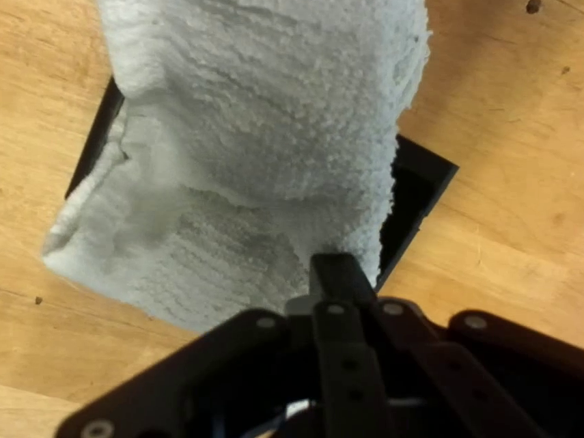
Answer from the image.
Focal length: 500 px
Range to point (489, 196)?
Answer:
368 mm.
Is point (455, 260) further away from the camera than point (45, 218)? Reply YES or NO.
Answer:
YES.
point (344, 216) or point (457, 357) nearer to camera
Answer:
Point (457, 357).
